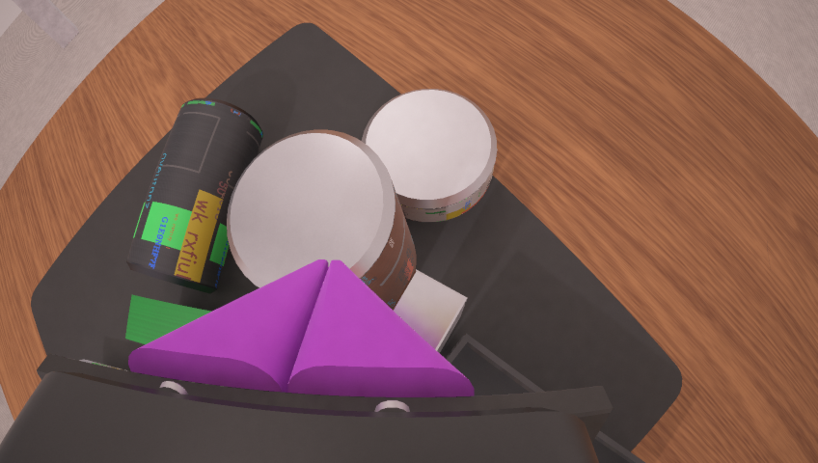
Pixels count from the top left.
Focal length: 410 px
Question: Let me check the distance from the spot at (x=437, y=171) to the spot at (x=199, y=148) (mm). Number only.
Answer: 149

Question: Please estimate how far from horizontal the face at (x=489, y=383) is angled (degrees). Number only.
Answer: 0

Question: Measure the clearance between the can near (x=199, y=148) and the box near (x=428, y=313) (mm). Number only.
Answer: 124

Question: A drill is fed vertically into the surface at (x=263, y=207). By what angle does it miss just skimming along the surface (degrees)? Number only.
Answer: 90

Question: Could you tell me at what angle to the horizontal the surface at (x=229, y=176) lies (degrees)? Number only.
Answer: 71

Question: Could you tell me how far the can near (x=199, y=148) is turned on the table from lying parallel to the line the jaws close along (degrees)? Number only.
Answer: 79

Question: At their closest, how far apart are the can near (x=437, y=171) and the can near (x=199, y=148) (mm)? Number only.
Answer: 75

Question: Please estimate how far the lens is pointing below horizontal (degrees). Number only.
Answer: 73

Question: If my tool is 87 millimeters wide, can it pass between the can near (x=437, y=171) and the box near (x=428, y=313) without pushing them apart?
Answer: no

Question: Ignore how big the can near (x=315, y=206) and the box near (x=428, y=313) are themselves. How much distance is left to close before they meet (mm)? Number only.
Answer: 14

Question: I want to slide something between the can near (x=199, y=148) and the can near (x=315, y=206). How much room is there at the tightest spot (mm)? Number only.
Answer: 48

